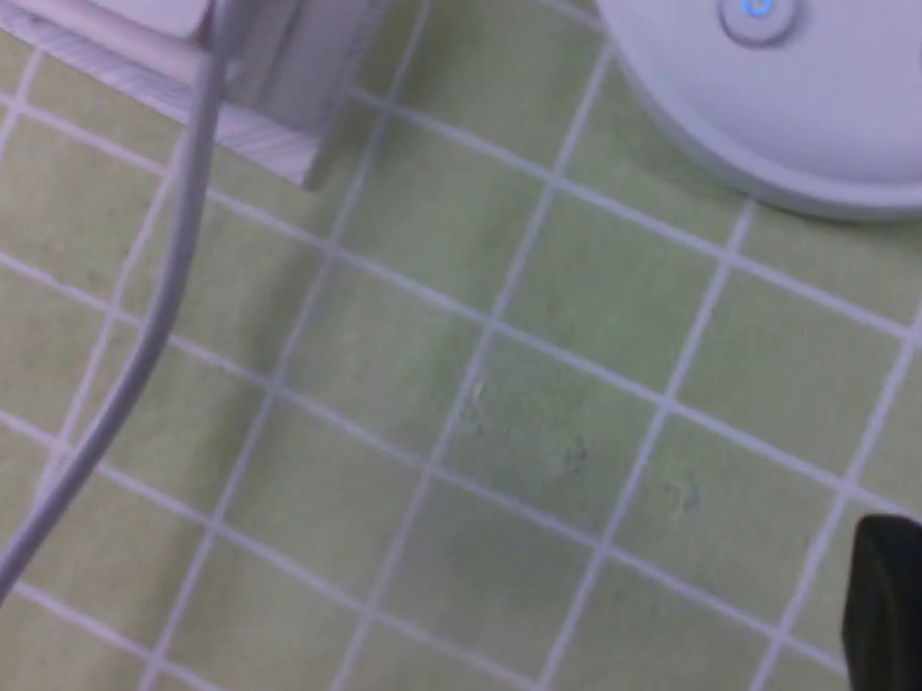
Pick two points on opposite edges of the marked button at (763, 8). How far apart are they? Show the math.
Real size ~ 1.7 cm
Edge pixels: (719, 8), (799, 8)
Size in pixels = 799 - 719 = 80 px
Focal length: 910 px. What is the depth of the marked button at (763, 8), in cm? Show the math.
Depth = focal length * real size / size in pixels = 910 * 1.7 / 80 = 19.3 cm
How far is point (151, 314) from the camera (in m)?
0.230
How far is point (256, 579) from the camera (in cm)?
24.0
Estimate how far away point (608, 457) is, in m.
0.232
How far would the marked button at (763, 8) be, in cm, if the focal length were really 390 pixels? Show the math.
Depth = focal length * real size / size in pixels = 390 * 1.7 / 80 = 8.3 cm
